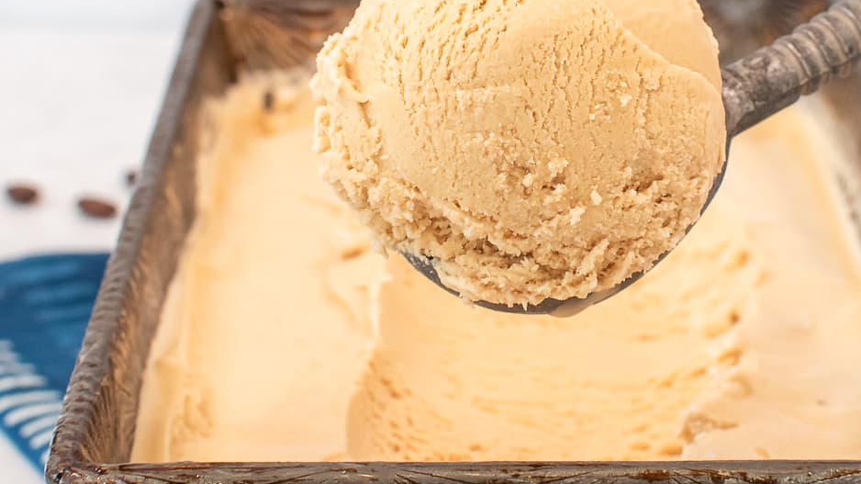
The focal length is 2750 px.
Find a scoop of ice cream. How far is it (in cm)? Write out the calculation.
Position in the image: (526, 114)
Endpoints: (318, 104), (723, 120)
Span in pixels = sqrt((723 - 318)**2 + (120 - 104)**2) = 405 px
Real span ~ 5.4 cm
Distance from the camera = focal length * real span / span in pixels = 2750 * 5.4 / 405 = 36.7 cm
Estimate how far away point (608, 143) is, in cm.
36.4
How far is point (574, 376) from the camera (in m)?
0.413
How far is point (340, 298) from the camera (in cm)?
43.3
